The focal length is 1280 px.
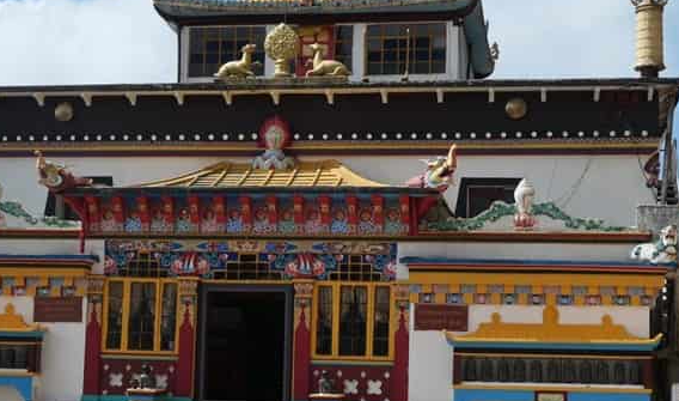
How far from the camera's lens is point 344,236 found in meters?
25.9

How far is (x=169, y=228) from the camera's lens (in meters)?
26.6

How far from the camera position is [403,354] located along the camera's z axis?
25314 millimetres

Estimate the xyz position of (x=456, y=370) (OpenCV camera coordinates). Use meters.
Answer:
(2.25, 3.28, 24.64)

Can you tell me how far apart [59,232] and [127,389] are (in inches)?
145

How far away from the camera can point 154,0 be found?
33.0 meters

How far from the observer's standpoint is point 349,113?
101 feet

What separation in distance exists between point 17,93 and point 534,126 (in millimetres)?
12672

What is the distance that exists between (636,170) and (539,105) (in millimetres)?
2701

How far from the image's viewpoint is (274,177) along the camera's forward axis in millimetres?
27467

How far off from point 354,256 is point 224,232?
2.78 meters

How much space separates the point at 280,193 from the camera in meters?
25.8

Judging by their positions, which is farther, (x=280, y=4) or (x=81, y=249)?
(x=280, y=4)

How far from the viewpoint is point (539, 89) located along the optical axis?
2972cm

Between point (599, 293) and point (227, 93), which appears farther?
point (227, 93)

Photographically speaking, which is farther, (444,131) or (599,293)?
(444,131)

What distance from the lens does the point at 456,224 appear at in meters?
25.6

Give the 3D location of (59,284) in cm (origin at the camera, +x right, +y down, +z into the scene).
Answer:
(-582, 174, 2647)

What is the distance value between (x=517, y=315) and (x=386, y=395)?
9.98ft

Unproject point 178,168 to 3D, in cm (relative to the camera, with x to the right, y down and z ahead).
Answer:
(-392, -79, 3112)

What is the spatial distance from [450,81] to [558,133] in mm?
2817
